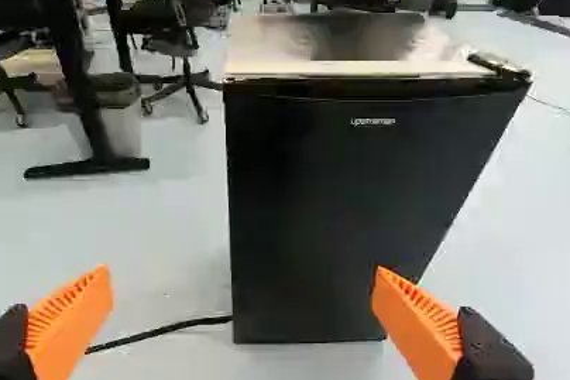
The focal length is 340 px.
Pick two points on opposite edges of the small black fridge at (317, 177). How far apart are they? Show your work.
Physical span ≈ 45.2 cm
Edges: (227, 181), (481, 170)
Apparent span = √((481 - 227)² + (181 - 170)²) = 254 px
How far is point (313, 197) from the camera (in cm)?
62.4
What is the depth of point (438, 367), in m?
0.125
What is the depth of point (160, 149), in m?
1.708
